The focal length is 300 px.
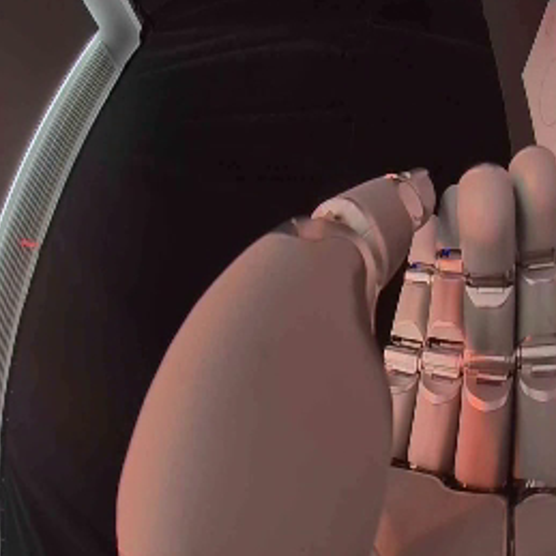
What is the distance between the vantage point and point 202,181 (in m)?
0.938

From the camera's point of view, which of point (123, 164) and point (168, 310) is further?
point (123, 164)

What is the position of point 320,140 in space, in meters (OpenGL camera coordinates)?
(0.114, 0.321, -0.808)

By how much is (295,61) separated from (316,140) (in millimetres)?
312

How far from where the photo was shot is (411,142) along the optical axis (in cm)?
70.6

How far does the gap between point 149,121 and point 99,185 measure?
31.0 cm

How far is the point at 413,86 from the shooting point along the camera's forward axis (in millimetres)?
741

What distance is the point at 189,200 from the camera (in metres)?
0.939

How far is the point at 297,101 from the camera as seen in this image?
87.4 cm

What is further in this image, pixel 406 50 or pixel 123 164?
pixel 123 164

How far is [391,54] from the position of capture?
79.0 centimetres

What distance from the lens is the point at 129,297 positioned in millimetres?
951

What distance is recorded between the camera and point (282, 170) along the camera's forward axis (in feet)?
2.725

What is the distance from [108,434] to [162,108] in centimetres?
100.6

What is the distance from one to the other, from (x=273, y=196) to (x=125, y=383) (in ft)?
2.206

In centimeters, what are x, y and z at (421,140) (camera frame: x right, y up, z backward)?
(38.0, 31.1, -69.7)

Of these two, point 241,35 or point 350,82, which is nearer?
point 350,82

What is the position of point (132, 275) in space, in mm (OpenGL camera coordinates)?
(-509, 9, -968)

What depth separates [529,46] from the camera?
23.2cm

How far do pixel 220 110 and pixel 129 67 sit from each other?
34.22 inches

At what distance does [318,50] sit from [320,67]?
0.074 m
